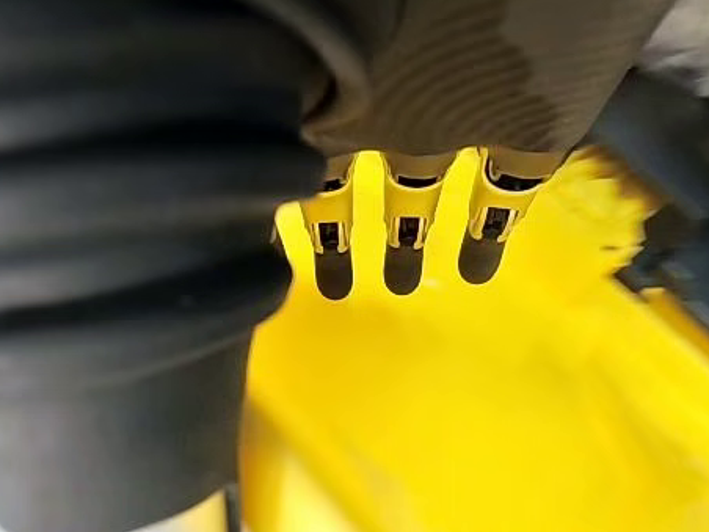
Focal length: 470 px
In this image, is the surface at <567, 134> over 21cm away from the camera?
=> nope
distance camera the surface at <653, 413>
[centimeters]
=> The surface at <653, 413> has a depth from the camera of 25.1cm.
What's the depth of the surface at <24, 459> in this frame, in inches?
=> The surface at <24, 459> sits 2.1in from the camera.
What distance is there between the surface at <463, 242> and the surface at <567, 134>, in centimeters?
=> Measured point to point, the surface at <463, 242> and the surface at <567, 134> are 7.1cm apart.
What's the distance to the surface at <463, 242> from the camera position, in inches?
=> The surface at <463, 242> appears at a camera distance of 6.4in.
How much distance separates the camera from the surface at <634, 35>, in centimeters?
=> The surface at <634, 35> lies at roughly 7.0cm from the camera.
